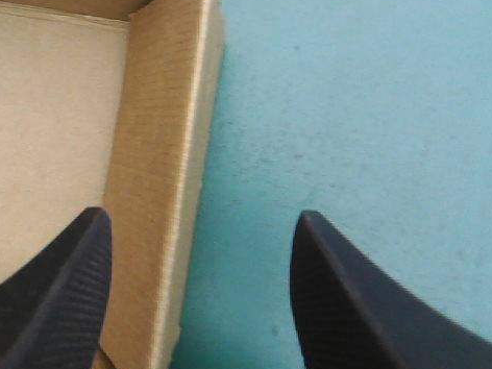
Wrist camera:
(1) The distance from the gripper fingertips to the box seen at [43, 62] is what (centimeters)? Round it. Write numbers in words.
Solution: twenty-five centimetres
